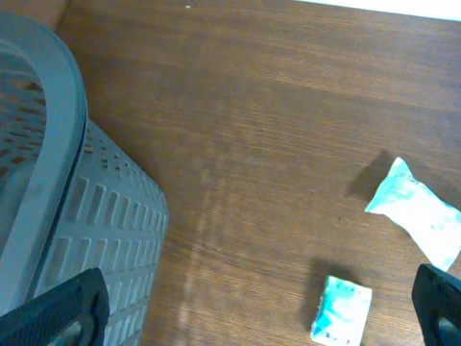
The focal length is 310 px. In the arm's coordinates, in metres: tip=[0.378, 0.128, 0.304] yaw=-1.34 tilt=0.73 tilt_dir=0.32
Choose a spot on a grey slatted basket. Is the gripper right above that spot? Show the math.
Grey slatted basket: at (61, 207)
Spot straight below the gripper: (282, 267)
Error right in the picture: about -0.103 m
Error up in the picture: about 0.031 m
Picture right, in the arm's axes = (cos(yaw), sin(yaw)) = (cos(-1.34), sin(-1.34)) = (0.229, -0.973)
Picture up, in the arm's axes = (-sin(yaw), cos(yaw)) = (0.973, 0.229)
Move = error right * picture right + error up * picture up = -0.103 * (0.229, -0.973) + 0.031 * (0.973, 0.229) = (0.007, 0.107) m
Goal = tip + move = (0.378, 0.128) + (0.007, 0.107) = (0.385, 0.235) m
Length of the move = sqrt(0.007^2 + 0.107^2) = 0.107 m
Lined up (within 0.02 m)? 0.107 >= 0.02, so no
